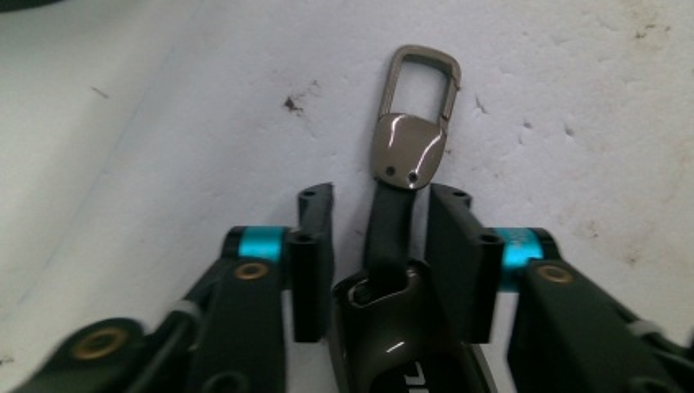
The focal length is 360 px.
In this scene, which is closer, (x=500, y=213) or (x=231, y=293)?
(x=231, y=293)

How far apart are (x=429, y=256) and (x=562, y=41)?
83mm

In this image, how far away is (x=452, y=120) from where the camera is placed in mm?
111

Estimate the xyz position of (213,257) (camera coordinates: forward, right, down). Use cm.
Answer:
(10.8, -4.1, 1.9)

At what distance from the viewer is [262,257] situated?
7.3cm

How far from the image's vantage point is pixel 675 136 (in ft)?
0.376

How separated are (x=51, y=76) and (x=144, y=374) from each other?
0.329ft

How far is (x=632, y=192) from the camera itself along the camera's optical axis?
11.4 centimetres

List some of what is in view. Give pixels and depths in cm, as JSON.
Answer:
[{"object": "bronze carabiner clip", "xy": [418, 90], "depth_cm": 11.0}]

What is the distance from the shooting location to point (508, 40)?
0.365ft

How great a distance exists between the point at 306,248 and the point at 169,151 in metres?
0.063

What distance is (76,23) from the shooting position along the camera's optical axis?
10.5cm

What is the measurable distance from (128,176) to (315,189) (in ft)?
0.185

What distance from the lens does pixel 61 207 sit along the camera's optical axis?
0.106m

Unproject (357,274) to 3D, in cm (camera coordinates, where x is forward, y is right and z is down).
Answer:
(9.8, 0.3, 2.1)

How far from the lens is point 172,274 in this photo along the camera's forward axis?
0.353ft

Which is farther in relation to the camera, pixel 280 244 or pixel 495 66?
pixel 495 66

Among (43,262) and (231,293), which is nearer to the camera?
(231,293)
